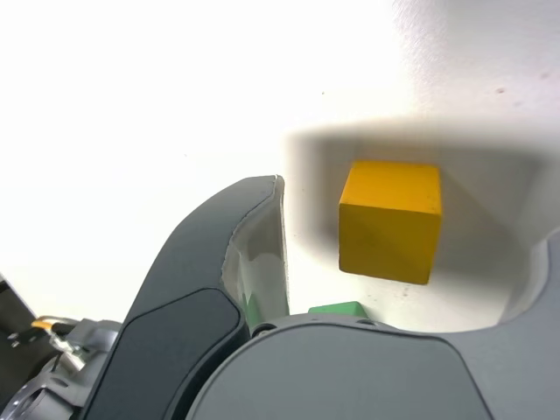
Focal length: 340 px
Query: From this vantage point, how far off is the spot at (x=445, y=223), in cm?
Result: 18 centimeters
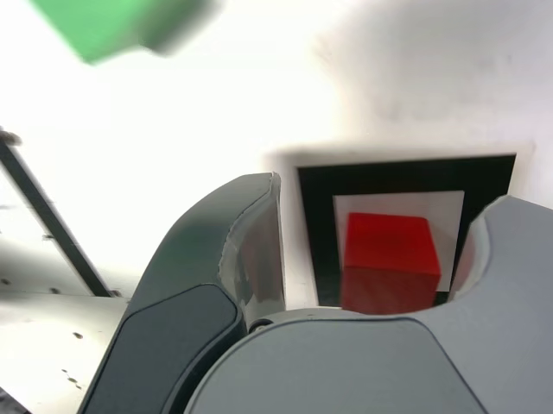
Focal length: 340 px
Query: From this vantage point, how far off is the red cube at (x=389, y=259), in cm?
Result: 15 centimeters
